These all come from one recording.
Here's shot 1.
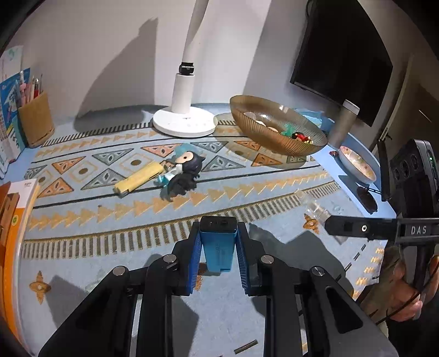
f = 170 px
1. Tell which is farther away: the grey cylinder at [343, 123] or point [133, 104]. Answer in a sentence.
Ranking the grey cylinder at [343, 123] and point [133, 104] by depth, the farther comes out as the grey cylinder at [343, 123].
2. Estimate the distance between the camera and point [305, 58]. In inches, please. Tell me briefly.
The distance from the camera to point [305, 58] is 14 inches.
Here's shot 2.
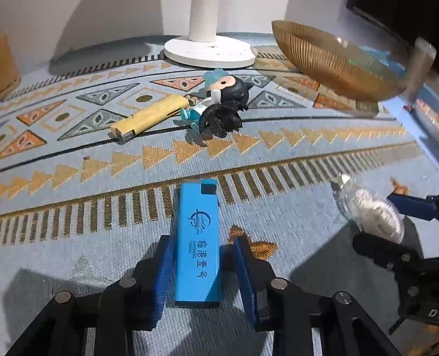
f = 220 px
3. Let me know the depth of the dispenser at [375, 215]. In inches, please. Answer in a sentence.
Looking through the camera, the dispenser at [375, 215] is about 6 inches away.
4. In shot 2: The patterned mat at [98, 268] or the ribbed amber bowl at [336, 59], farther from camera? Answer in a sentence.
Comparing the ribbed amber bowl at [336, 59] and the patterned mat at [98, 268], the more distant object is the ribbed amber bowl.
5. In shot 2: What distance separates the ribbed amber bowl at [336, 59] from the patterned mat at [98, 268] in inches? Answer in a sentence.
The Euclidean distance from the ribbed amber bowl at [336, 59] to the patterned mat at [98, 268] measures 13 inches.
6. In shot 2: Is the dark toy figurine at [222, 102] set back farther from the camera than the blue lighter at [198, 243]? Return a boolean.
True
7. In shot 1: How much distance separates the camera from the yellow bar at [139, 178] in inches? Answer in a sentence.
The yellow bar at [139, 178] has a depth from the camera of 9 inches.
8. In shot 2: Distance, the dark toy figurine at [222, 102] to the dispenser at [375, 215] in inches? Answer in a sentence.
distance from the dark toy figurine at [222, 102] to the dispenser at [375, 215] is roughly 6 inches
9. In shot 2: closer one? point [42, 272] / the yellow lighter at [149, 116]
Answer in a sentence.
The nearer to the camera, of point [42, 272] and the yellow lighter at [149, 116], is point [42, 272].
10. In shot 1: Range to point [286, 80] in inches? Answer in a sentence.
From where the picture was taken, point [286, 80] is about 19 inches away.
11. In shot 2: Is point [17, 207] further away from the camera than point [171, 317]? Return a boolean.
True
